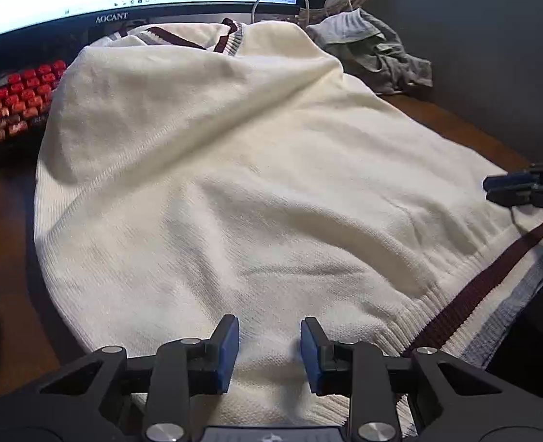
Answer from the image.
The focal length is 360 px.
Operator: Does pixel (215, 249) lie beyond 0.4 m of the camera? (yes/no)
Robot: no
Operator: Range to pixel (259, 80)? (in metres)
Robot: around 0.297 m
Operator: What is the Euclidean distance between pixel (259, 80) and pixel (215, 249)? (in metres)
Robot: around 0.176 m
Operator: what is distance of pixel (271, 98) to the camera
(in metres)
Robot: around 0.301 m
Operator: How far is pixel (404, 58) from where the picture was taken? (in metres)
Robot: around 0.518 m
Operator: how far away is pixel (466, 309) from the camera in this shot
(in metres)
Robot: around 0.169 m
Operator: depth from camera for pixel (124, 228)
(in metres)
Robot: around 0.192 m
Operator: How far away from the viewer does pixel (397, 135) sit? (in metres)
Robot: around 0.329 m
